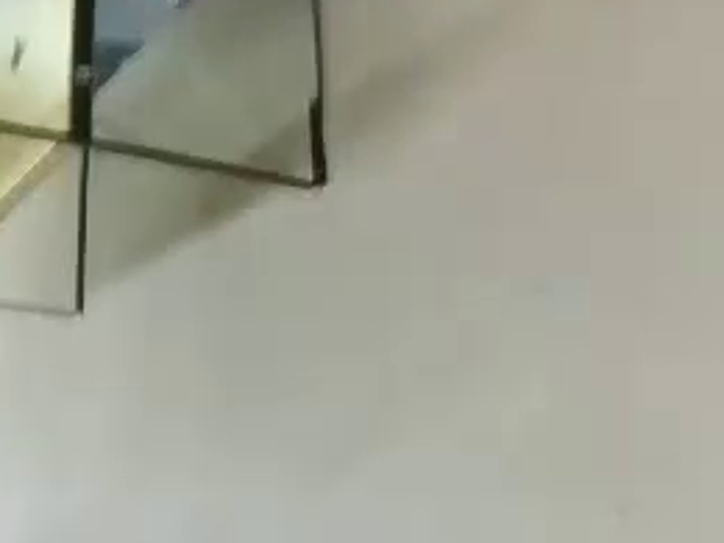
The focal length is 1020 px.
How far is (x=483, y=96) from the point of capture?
1.902 ft

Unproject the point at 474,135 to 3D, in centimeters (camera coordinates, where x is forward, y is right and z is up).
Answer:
(58.6, 6.7, 7.9)

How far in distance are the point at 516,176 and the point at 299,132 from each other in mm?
286

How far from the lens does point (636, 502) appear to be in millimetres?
444

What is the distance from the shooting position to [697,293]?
1.404ft

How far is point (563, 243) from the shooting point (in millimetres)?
510

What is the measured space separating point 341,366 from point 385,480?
3.79 inches

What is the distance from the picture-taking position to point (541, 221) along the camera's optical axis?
525 millimetres

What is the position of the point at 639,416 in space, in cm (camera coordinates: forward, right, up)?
(45.1, 12.8, -6.3)

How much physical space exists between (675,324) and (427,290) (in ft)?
0.664

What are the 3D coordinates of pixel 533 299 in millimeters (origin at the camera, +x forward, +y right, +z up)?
(526, 90, -13)

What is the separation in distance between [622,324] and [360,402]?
0.813 feet

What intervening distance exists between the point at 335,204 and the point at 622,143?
0.290m

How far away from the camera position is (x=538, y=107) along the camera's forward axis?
21.12 inches

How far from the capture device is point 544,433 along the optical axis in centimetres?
50.8

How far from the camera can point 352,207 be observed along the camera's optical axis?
0.706m

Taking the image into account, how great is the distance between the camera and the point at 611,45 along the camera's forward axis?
0.488 m
